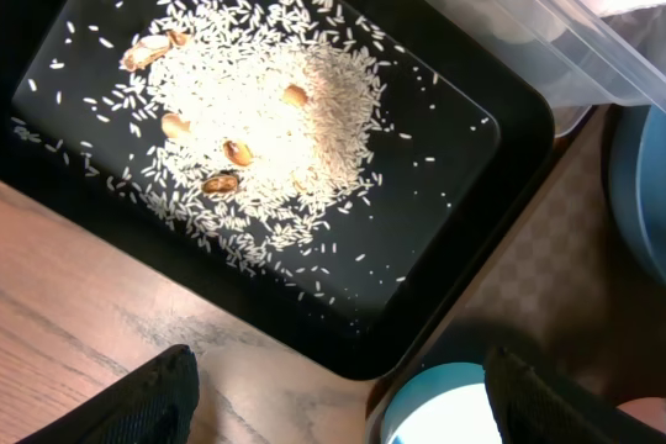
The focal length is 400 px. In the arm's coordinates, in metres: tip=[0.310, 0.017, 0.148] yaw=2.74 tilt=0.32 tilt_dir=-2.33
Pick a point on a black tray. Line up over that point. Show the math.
Black tray: at (429, 242)
Spot straight below the gripper: (307, 238)
Offset right in the image ~ 0.078 m
Offset up in the image ~ -0.003 m
Image right, in the arm's axes = (cos(yaw), sin(yaw)) = (cos(2.74), sin(2.74)) = (-0.920, 0.391)
Image up, in the arm's axes = (-sin(yaw), cos(yaw)) = (-0.391, -0.920)
Move = offset right * image right + offset up * image up = 0.078 * (-0.920, 0.391) + (-0.003) * (-0.391, -0.920) = (-0.071, 0.033) m
Target = tip + move = (0.310, 0.017) + (-0.071, 0.033) = (0.239, 0.050) m
Distance to move = sqrt((-0.071)**2 + 0.033**2) = 0.078 m
Lined up to begin with (within 0.02 m)? 0.078 >= 0.02, so no
